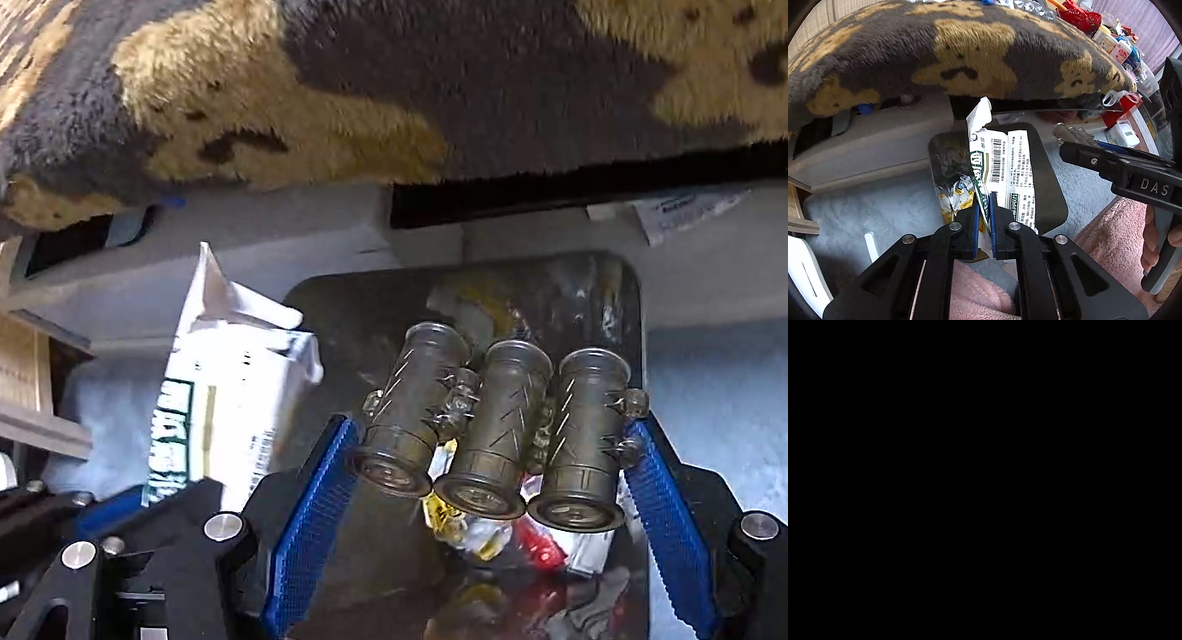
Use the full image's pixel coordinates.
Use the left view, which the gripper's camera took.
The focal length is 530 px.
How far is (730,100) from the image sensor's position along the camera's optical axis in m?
0.14

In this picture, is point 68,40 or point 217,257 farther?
point 217,257

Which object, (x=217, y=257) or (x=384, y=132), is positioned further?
(x=217, y=257)

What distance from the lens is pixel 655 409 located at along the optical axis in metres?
0.40

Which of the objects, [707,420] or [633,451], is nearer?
[633,451]

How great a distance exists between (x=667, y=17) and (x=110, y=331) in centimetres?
67.0

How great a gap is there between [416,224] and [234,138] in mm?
134

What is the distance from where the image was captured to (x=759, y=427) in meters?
0.35

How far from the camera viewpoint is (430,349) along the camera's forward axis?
0.13 metres

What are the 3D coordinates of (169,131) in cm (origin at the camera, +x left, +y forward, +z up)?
(9.0, 18.2, 7.0)

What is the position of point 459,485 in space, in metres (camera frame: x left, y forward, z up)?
(-0.013, 0.103, -0.034)

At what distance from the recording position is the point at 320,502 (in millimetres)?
95

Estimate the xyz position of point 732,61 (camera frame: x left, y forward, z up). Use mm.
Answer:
(-98, 119, 78)

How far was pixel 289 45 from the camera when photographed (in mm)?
141

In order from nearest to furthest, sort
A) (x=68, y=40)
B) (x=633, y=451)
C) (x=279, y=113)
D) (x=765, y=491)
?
(x=633, y=451), (x=279, y=113), (x=68, y=40), (x=765, y=491)

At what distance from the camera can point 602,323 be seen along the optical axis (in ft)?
0.70

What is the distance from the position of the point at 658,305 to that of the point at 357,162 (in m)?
0.32

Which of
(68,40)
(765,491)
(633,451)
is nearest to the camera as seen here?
(633,451)

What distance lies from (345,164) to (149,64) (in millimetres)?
87

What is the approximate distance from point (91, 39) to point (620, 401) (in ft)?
0.85

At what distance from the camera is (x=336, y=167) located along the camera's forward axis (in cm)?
20.3

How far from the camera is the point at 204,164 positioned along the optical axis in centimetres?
20.4

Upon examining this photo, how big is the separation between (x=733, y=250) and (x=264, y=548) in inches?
16.10
